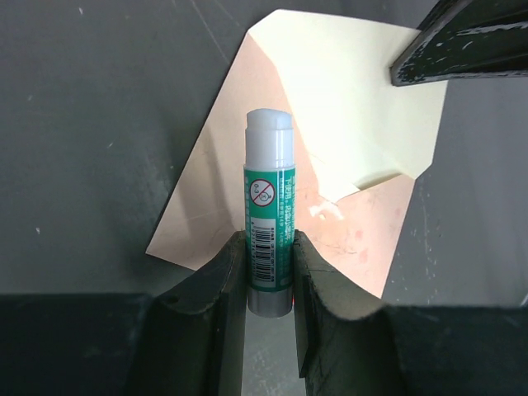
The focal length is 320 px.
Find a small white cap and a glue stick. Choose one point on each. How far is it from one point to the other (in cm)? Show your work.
Small white cap: pixel (270, 127), depth ≈ 11.1 cm
Glue stick: pixel (270, 167), depth ≈ 11.4 cm
Gap in the image plane ≈ 1.3 cm
Depth gap = 11.4 - 11.1 = 0.3 cm
Straight-line distance = sqrt(gap in the image plane^2 + depth gap^2) = sqrt(1.3^2 + 0.3^2) = 1.3 cm
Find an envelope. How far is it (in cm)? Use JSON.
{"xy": [314, 66], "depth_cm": 17.6}
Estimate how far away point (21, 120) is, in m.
0.109
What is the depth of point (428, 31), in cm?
15.7
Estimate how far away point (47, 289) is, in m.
0.114
